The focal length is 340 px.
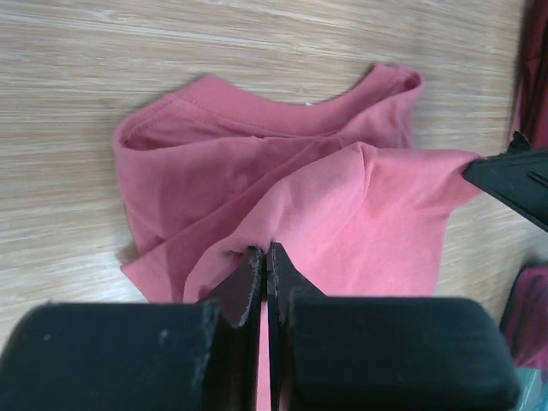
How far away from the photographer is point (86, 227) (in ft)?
0.634

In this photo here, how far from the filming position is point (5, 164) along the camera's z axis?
169 millimetres

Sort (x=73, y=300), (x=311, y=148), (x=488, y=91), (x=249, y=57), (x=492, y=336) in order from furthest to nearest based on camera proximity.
(x=488, y=91)
(x=311, y=148)
(x=249, y=57)
(x=73, y=300)
(x=492, y=336)

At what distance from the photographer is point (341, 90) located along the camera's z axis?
26.8cm

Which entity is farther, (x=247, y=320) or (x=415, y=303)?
(x=247, y=320)

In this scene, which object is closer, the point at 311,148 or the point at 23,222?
the point at 23,222

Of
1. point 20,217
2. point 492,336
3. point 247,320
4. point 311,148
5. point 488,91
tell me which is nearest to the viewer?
point 492,336

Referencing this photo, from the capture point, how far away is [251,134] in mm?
231

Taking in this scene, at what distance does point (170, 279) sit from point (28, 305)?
0.077 meters

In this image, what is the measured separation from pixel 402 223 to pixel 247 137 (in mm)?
148

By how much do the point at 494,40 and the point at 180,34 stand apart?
34.7 cm

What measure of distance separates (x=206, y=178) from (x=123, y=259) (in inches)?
2.81

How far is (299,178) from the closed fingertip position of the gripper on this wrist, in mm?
54

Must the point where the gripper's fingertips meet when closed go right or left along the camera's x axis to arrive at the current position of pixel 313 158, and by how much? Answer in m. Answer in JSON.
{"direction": "right", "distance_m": 0.032}

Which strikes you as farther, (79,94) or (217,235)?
(217,235)

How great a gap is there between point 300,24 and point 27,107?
178 millimetres

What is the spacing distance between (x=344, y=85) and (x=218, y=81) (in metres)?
0.108

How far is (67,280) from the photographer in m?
0.193

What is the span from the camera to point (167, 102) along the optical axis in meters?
0.200

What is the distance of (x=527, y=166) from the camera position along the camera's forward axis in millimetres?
215

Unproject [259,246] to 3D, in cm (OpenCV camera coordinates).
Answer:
(-0.7, 1.6, 14.1)

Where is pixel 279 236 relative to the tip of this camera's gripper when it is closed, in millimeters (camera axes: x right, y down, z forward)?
(6, -4, 10)

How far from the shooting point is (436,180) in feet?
0.786

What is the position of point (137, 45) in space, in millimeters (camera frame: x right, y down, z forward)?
(-78, -92, 189)

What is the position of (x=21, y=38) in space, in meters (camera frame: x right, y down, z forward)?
(-0.124, -0.082, 0.163)

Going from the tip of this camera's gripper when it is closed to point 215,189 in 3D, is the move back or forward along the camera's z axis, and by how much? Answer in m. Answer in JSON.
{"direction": "forward", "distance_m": 0.070}

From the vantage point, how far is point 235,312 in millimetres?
74
